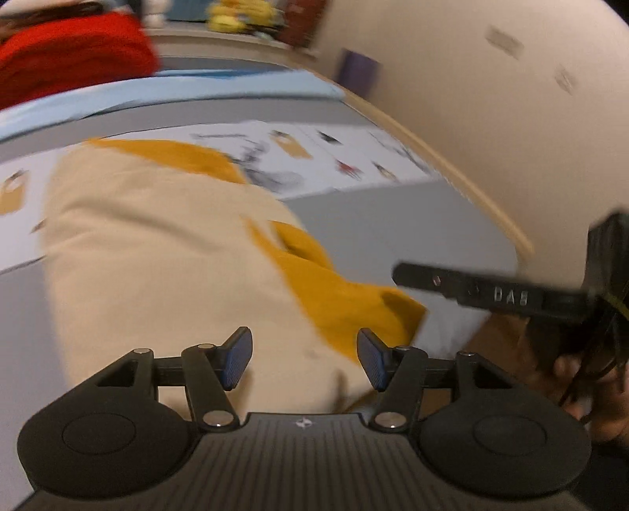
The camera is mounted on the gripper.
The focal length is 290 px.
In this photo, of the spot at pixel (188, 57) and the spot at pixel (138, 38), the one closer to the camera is the spot at pixel (138, 38).
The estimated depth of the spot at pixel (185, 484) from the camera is 1.5 inches.
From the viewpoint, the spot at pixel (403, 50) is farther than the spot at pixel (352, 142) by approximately 16.4 inches.
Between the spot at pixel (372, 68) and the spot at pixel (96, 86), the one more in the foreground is the spot at pixel (96, 86).
